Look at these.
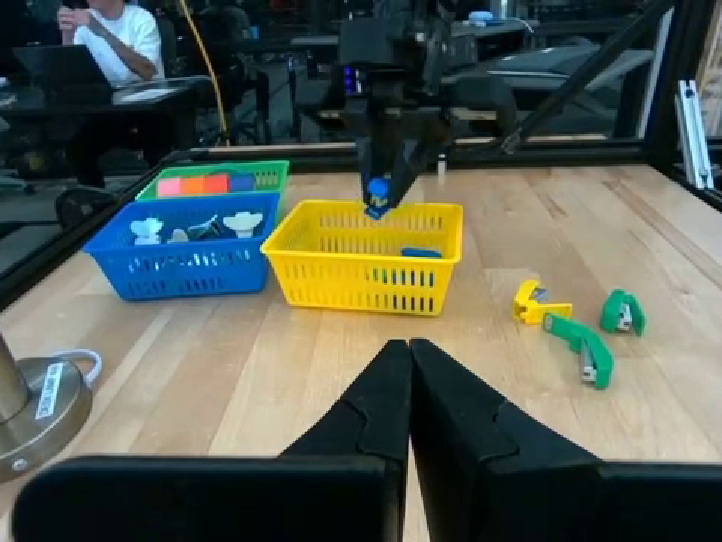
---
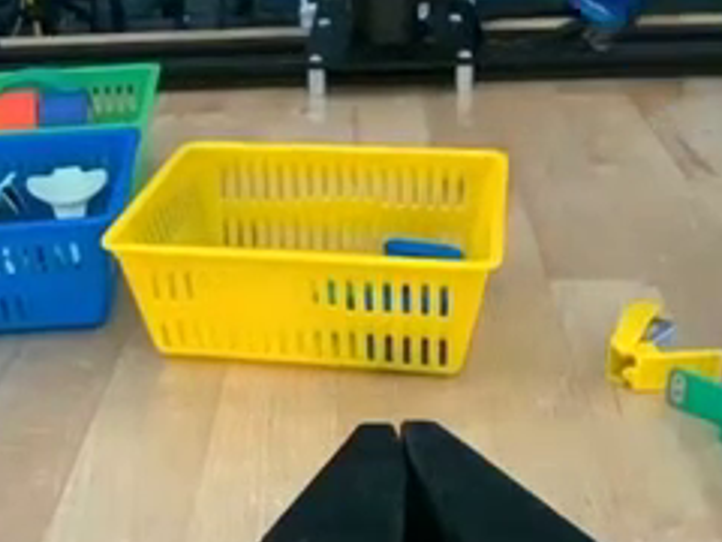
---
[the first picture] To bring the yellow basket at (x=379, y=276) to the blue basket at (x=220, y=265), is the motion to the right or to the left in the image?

left

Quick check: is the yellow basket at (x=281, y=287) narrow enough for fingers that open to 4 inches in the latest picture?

no

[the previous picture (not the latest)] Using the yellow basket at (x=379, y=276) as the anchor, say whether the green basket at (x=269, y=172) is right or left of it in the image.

left

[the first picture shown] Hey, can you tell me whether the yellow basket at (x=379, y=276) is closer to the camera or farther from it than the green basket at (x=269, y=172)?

closer

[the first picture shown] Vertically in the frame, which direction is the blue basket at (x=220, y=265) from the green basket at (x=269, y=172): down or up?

down

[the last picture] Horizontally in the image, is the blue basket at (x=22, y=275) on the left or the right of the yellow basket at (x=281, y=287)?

left

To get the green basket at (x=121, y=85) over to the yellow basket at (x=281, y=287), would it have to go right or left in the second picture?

right

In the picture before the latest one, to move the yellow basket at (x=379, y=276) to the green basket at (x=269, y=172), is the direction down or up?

up

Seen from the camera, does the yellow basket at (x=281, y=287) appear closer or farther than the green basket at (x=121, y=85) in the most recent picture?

closer

